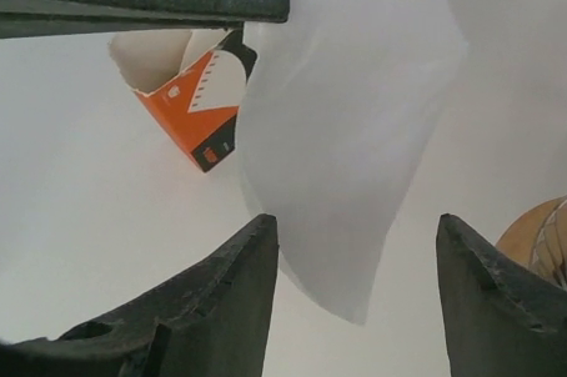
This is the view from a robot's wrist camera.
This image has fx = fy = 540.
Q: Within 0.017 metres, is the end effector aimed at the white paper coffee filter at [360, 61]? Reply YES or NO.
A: NO
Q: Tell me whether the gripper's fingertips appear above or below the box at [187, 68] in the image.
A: below
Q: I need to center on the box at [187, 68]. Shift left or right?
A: left
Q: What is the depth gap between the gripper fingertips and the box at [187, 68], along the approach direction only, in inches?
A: 7.5 inches
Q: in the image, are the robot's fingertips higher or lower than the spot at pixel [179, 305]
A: higher
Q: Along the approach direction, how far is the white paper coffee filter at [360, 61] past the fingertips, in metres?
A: 0.025 metres
